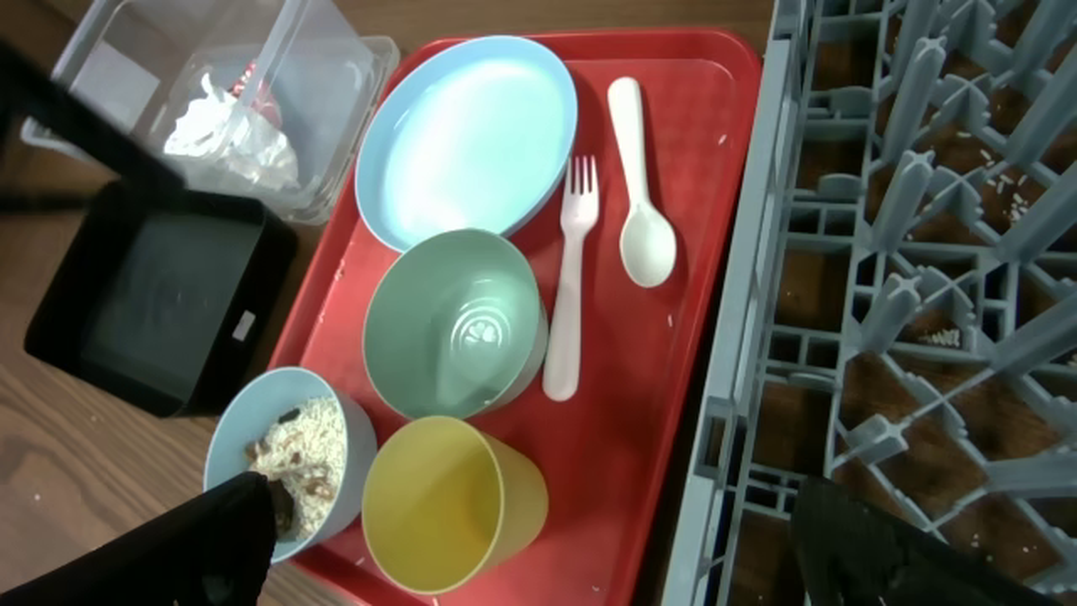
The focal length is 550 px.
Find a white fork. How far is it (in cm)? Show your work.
Pixel: (581, 174)
Endpoints: (559, 400), (586, 157)
Span in pixels = √((586 - 559)² + (400 - 157)²) = 244 px
True span ≈ 16.5 cm
Depth = focal length × true span / span in pixels = 550 × 16.5 / 244 = 37.2 cm
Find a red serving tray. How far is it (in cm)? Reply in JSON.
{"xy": [596, 438], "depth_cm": 31.5}
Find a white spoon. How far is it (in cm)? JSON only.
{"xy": [648, 241], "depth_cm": 33.4}
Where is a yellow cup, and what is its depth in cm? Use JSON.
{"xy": [455, 495], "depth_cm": 31.0}
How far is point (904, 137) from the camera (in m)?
0.273
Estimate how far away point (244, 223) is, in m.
0.494
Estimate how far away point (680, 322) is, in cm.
31.7
